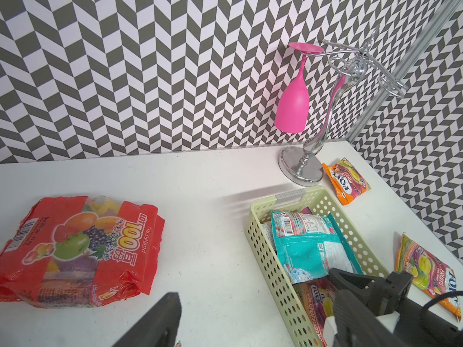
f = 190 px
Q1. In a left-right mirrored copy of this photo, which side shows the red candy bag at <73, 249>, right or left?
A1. right

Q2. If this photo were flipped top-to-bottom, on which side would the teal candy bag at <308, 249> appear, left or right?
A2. right

